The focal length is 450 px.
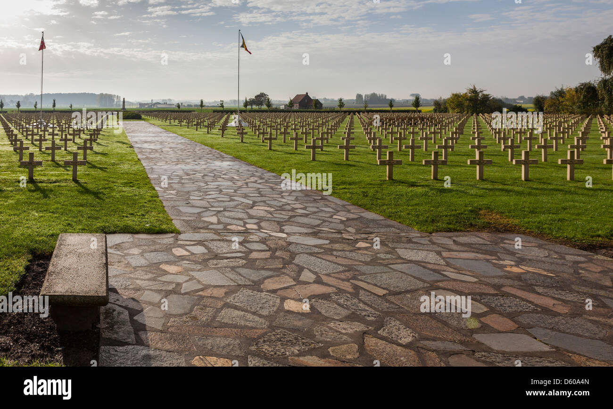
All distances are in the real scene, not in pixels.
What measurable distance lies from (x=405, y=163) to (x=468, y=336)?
453 inches

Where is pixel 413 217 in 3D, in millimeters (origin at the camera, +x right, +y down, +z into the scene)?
(1714, 212, 7289)

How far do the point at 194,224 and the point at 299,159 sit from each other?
9.10m

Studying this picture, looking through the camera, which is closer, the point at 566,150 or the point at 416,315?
the point at 416,315

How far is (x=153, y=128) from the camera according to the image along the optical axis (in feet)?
129

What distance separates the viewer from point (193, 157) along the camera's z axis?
16.3 meters

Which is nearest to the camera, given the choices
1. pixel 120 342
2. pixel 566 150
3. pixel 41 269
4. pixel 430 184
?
pixel 120 342

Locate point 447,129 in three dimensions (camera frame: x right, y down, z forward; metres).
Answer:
(9.92, -5.32, 32.03)

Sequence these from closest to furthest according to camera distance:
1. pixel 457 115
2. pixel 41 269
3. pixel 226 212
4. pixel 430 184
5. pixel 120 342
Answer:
pixel 120 342 → pixel 41 269 → pixel 226 212 → pixel 430 184 → pixel 457 115

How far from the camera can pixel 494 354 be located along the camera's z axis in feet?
9.98

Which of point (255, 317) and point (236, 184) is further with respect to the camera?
point (236, 184)

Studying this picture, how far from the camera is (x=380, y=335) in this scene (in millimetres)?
3309

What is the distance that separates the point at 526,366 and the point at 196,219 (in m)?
5.21

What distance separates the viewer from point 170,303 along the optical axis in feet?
12.5

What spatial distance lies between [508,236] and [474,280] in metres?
2.16

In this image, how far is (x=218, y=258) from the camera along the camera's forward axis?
5102mm

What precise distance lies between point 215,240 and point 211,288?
1719 mm

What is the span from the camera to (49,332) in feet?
11.1

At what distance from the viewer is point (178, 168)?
13.3 metres

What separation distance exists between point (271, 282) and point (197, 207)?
3.89 metres

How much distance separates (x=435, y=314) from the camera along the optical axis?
146 inches

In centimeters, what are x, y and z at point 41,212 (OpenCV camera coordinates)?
(-406, 13, 696)

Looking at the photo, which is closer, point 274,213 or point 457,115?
point 274,213
